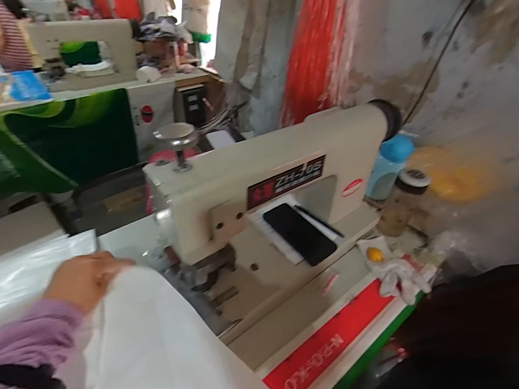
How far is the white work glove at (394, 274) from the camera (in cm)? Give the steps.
Edges: (357, 241), (415, 299)
Real span ≈ 17.7 cm
Apparent span = √((415 - 357)² + (299 - 241)²) = 82 px
Focal length ≈ 270 px
Depth = focal length × real span / apparent span = 270 × 17.7 / 82 = 58.3 cm
